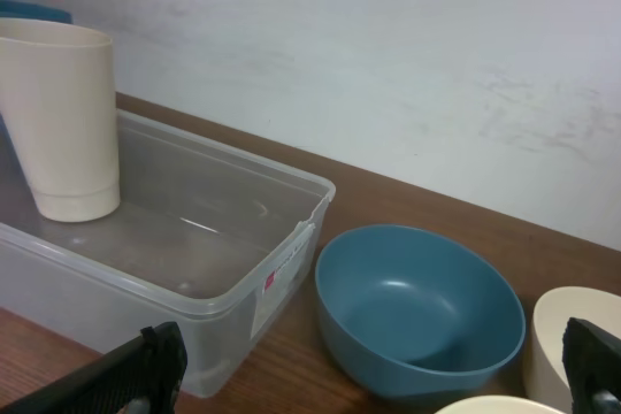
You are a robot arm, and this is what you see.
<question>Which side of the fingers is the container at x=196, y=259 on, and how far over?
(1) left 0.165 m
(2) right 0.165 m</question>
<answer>(1)</answer>
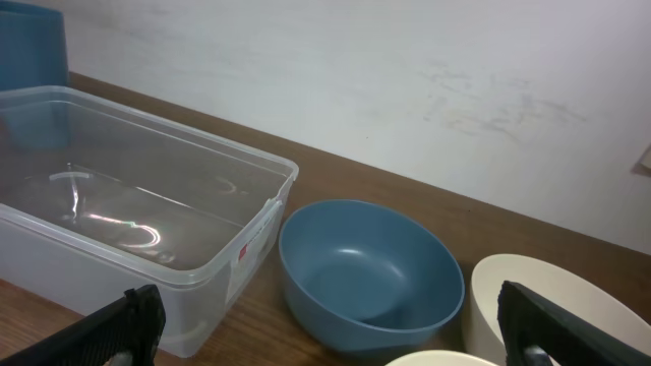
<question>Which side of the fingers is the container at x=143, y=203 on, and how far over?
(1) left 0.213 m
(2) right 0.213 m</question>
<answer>(1)</answer>
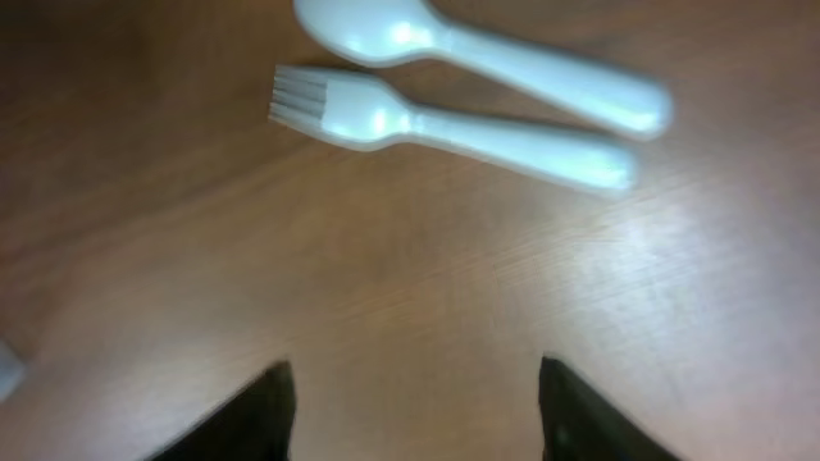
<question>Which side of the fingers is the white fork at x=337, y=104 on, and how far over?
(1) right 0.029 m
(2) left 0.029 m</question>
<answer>(2)</answer>
